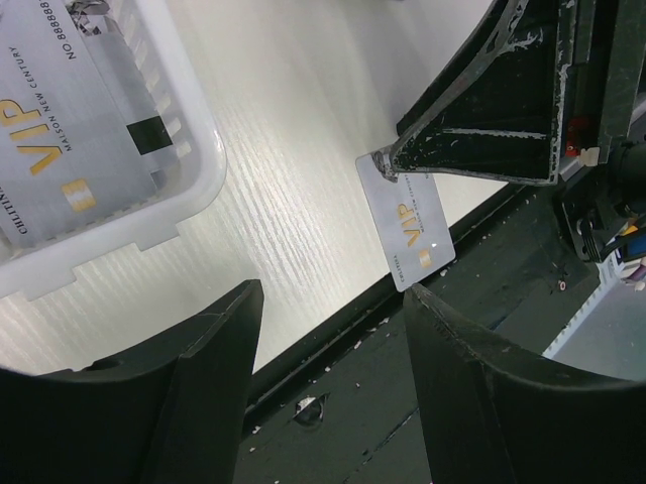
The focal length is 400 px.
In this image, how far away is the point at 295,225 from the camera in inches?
8.17

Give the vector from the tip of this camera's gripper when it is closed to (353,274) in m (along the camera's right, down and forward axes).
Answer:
(0.014, -0.001, 0.078)

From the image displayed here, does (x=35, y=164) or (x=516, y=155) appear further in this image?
(x=516, y=155)

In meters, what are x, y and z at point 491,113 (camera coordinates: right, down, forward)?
(0.072, -0.057, 0.173)

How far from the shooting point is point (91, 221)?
0.501 ft

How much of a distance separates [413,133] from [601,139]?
0.08 metres

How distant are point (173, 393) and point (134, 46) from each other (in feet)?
0.46

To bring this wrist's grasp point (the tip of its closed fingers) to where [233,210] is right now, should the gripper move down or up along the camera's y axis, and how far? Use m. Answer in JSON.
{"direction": "up", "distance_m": 0.035}

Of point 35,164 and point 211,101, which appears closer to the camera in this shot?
point 35,164

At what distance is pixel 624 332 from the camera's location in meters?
0.38

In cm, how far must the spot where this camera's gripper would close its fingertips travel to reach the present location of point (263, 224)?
6.6

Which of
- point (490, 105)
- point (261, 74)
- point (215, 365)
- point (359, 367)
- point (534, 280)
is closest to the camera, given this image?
point (215, 365)

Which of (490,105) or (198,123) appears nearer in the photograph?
(198,123)

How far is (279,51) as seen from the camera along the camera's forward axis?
0.20 m

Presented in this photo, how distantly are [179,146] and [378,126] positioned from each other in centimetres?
11.8

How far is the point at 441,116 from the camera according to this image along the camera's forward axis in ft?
0.60

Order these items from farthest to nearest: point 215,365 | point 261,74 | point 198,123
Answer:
point 261,74 > point 198,123 > point 215,365

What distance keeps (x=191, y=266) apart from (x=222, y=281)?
1.6cm

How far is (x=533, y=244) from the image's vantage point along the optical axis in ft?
1.00

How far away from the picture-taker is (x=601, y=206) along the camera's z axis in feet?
1.05

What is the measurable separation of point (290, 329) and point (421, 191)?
0.389 feet

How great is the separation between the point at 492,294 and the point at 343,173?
5.77 inches

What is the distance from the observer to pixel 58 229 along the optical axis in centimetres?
14.7

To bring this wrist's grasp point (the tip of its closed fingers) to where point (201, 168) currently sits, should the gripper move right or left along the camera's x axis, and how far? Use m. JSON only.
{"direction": "left", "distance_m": 0.047}

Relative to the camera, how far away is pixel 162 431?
66 millimetres

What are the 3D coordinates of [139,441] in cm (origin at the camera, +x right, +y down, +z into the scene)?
(-3.0, 3.1, 6.1)

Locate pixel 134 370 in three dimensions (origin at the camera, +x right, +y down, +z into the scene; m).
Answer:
(-0.033, 0.022, 0.067)
